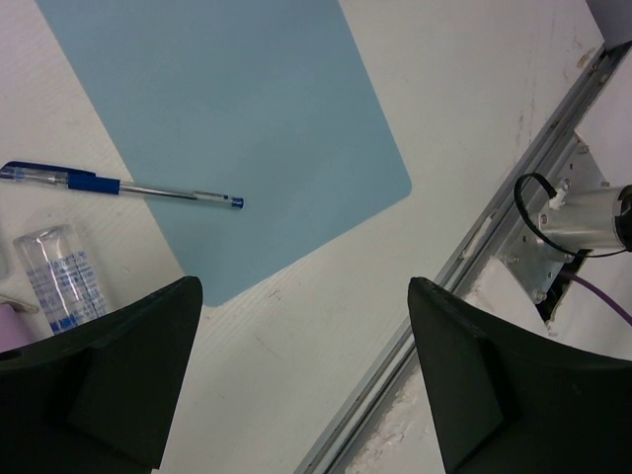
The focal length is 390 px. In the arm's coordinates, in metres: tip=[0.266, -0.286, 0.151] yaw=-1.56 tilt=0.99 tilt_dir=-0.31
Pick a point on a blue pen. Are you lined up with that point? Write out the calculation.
Blue pen: pixel (118, 186)
Where the gripper would land if lowered vertically: (222, 268)
Error right in the picture ≈ -0.070 m
Error up in the picture ≈ 0.057 m
Picture right, in the arm's axes = (cos(yaw), sin(yaw)) = (cos(-1.56), sin(-1.56)) = (0.011, -1.000)
Picture up, in the arm's axes = (-sin(yaw), cos(yaw)) = (1.000, 0.011)
Move = error right · picture right + error up · picture up = -0.070 · (0.011, -1.000) + 0.057 · (1.000, 0.011) = (0.056, 0.071) m
New position = tip + move = (0.266, -0.286) + (0.056, 0.071) = (0.322, -0.215) m
Distance to move = √(0.056² + 0.071²) = 0.090 m
Lined up (within 0.02 m)? 0.090 ≥ 0.02, so no
